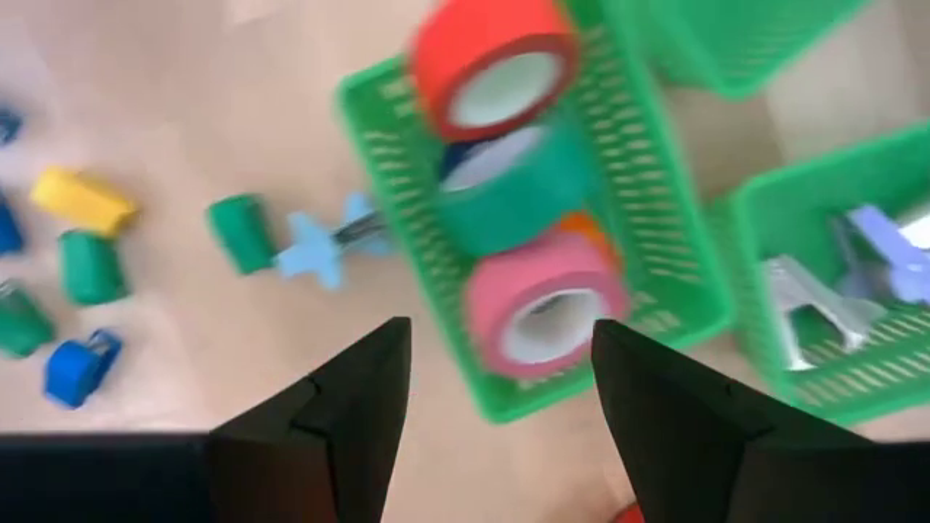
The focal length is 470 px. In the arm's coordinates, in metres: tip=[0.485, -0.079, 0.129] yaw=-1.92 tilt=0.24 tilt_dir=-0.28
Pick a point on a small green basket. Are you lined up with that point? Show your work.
Small green basket: at (388, 164)
Spot straight below the gripper: (495, 292)
Gap right in the image ≈ -0.042 m
Gap up in the image ≈ 0.048 m
Image right, in the arm's axes = (cos(yaw), sin(yaw)) = (cos(-1.92), sin(-1.92)) = (-0.342, -0.940)
Image up, in the arm's axes = (-sin(yaw), cos(yaw)) = (0.940, -0.342)
Move = gap right × image right + gap up × image up = -0.042 × (-0.342, -0.940) + 0.048 × (0.940, -0.342) = (0.059, 0.023) m
Goal = tip + move = (0.485, -0.079) + (0.059, 0.023) = (0.544, -0.056) m
Length of the move = √(0.059² + 0.023²) = 0.063 m
Lined up (within 0.02 m)? 0.063 ≥ 0.02, so no
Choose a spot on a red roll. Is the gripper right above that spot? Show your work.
Red roll: at (491, 61)
Spot straight below the gripper: (495, 292)
Gap right in the image ≈ -0.002 m
Gap up in the image ≈ 0.079 m
Image right, in the arm's axes = (cos(yaw), sin(yaw)) = (cos(-1.92), sin(-1.92)) = (-0.342, -0.940)
Image up, in the arm's axes = (-sin(yaw), cos(yaw)) = (0.940, -0.342)
Move = gap right × image right + gap up × image up = -0.002 × (-0.342, -0.940) + 0.079 × (0.940, -0.342) = (0.075, -0.025) m
Goal = tip + move = (0.485, -0.079) + (0.075, -0.025) = (0.560, -0.104) m
Length of the move = √(0.075² + (-0.025)²) = 0.079 m
Lined up (within 0.02 m)? 0.079 ≥ 0.02, so no
